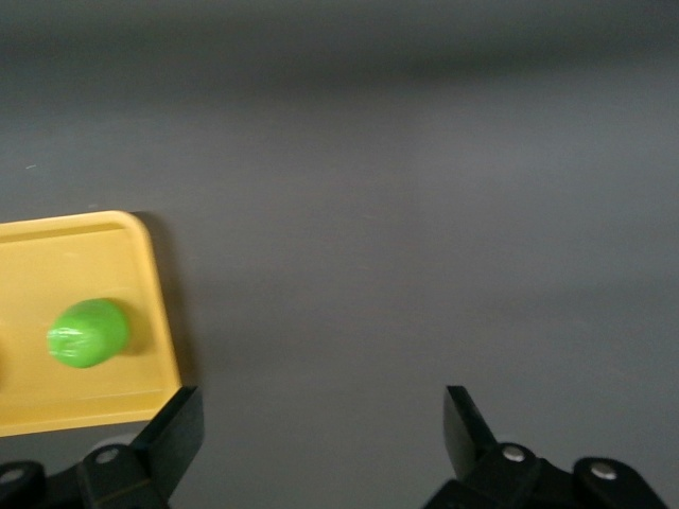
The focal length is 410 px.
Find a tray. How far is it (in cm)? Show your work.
Position in the image: (59, 262)
Edges: (68, 216), (92, 424)
Size in pixels = √((92 − 68)² + (424 − 216)²) = 209 px
Real size ≈ 26.4 cm
Depth = focal length × real size / size in pixels = 410 × 26.4 / 209 = 51.8 cm
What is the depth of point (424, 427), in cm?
55.0
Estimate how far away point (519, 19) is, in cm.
45.6
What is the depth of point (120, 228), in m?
0.49
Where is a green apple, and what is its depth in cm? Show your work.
Position in the image: (90, 331)
Edges: (73, 306), (101, 362)
Size in pixels = √((101 − 73)² + (362 − 306)²) = 63 px
Real size ≈ 7.3 cm
Depth = focal length × real size / size in pixels = 410 × 7.3 / 63 = 47.5 cm
